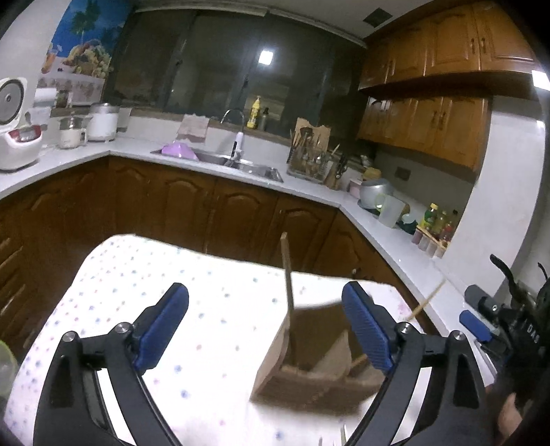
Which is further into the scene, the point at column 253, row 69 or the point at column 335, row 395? point at column 253, row 69
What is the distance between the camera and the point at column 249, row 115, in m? 1.50
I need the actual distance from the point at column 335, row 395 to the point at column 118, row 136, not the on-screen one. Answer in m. 2.02
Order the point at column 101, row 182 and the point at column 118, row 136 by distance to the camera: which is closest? point at column 101, row 182
